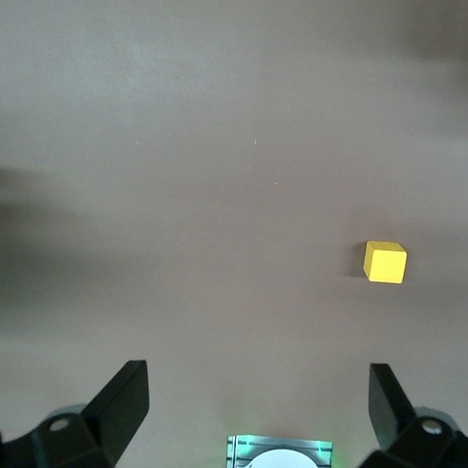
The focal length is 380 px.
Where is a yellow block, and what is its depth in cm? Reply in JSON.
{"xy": [385, 257], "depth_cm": 54.7}
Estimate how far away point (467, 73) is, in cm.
52.6
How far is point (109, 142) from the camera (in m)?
0.56
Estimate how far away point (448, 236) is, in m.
0.59
